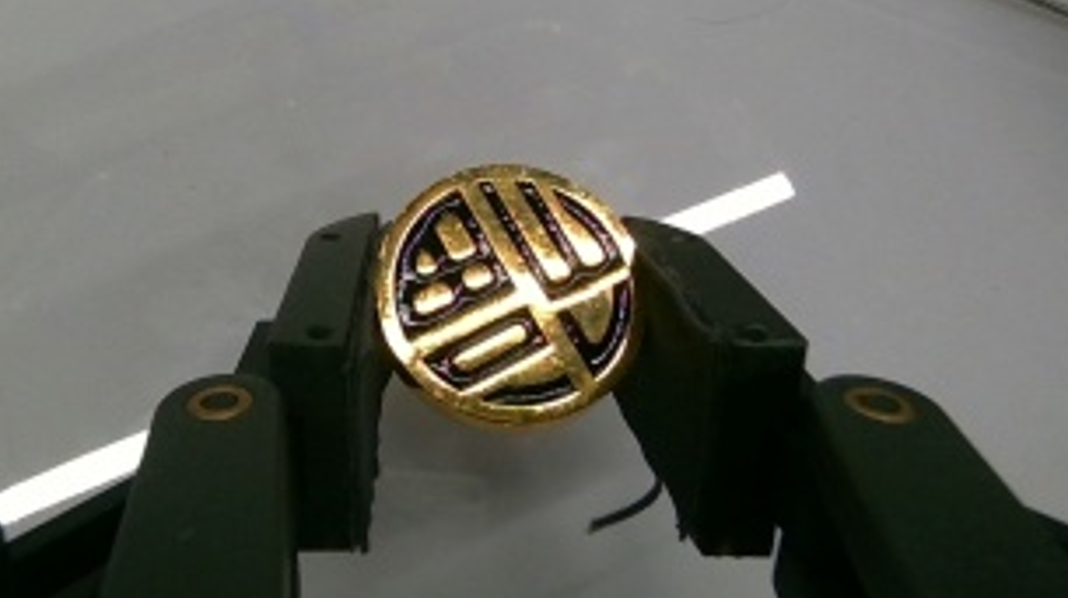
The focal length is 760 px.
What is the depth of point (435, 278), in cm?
9.3
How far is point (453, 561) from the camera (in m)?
0.114
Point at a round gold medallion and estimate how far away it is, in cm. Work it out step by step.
Pixel: (505, 292)
Edges: (507, 166), (507, 421)
Size in pixels = 421 - 166 = 255 px
Physical size: about 3.2 cm
Depth = focal length * physical size / size in pixels = 760 * 3.2 / 255 = 9.5 cm
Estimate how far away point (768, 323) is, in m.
0.075
